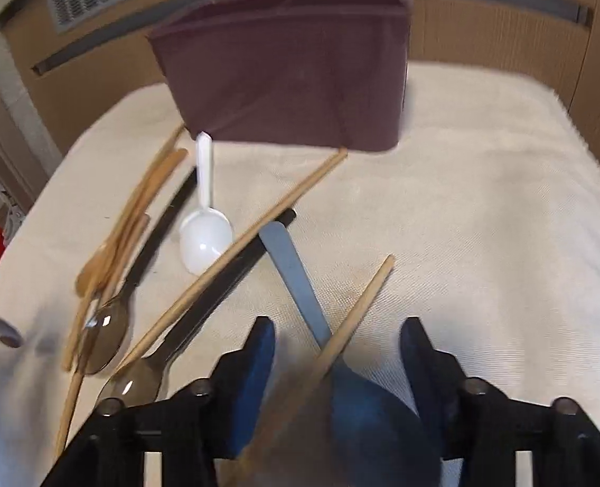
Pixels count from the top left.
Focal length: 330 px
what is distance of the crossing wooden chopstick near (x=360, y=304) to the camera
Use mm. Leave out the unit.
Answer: 149
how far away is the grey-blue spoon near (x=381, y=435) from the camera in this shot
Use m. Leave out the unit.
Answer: 0.111
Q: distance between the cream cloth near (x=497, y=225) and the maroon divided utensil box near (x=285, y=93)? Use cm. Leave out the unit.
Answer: 15.3
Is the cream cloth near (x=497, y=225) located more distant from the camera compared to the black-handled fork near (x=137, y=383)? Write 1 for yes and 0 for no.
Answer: 1
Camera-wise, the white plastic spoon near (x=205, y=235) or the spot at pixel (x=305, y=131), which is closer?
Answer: white plastic spoon near (x=205, y=235)
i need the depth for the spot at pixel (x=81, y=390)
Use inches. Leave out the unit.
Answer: 5.6
